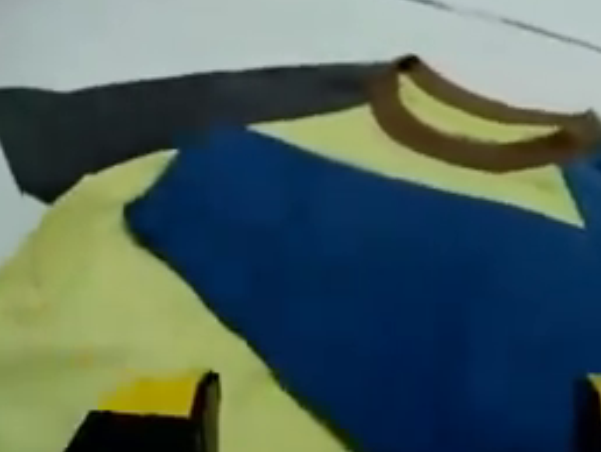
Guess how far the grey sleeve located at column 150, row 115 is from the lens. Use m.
0.344

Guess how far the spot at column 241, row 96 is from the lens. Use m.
0.327

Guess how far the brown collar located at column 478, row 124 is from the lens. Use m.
0.251

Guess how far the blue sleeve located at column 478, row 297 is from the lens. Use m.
0.186

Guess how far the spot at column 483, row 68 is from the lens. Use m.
0.289

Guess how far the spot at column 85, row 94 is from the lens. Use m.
0.400

